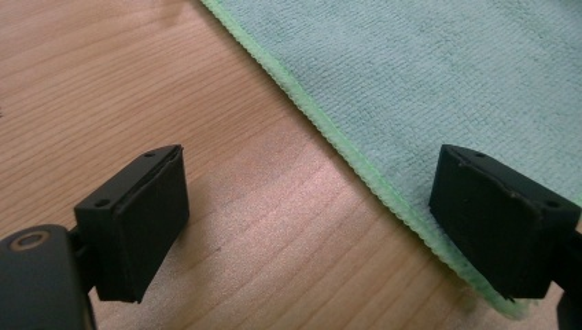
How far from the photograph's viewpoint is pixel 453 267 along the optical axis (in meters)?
0.093

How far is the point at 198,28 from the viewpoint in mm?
138

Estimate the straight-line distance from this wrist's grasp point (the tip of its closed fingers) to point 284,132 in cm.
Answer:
2.3

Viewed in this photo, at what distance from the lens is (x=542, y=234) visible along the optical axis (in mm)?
59

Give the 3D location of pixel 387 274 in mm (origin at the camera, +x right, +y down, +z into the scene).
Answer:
(30, 34, 93)

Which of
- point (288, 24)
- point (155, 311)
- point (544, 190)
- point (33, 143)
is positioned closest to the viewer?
point (544, 190)

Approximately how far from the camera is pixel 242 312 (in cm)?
8.9

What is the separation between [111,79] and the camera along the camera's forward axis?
125mm

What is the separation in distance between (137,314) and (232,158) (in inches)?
2.24

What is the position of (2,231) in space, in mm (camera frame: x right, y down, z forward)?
(-96, 22, 98)

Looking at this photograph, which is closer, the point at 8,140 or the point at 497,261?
the point at 497,261

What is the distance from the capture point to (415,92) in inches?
4.36

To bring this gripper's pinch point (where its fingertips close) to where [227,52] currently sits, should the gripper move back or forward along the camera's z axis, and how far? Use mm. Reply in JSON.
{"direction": "forward", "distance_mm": 18}

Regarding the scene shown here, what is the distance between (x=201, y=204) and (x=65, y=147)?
0.058m

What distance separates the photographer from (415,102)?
10.8 cm

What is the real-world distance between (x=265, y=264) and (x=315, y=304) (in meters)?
0.019

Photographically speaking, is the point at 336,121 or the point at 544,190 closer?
the point at 544,190

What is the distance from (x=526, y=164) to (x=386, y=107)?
0.049 metres

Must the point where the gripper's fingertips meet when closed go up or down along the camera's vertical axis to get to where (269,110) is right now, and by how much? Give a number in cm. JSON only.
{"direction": "up", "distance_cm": 2.9}

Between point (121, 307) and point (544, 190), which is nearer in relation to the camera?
point (544, 190)

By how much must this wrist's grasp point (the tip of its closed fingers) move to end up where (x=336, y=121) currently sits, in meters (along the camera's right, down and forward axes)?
(0.008, -0.024, 0.002)

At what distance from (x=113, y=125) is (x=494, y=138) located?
141 millimetres

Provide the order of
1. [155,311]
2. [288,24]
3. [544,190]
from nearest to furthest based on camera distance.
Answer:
[544,190] < [155,311] < [288,24]

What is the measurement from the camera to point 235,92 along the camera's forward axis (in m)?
0.122

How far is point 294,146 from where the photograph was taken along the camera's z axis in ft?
0.367

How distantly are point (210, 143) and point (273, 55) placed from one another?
1.94 inches

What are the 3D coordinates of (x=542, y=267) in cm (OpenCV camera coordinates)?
(5.2, 2.1, 6.1)
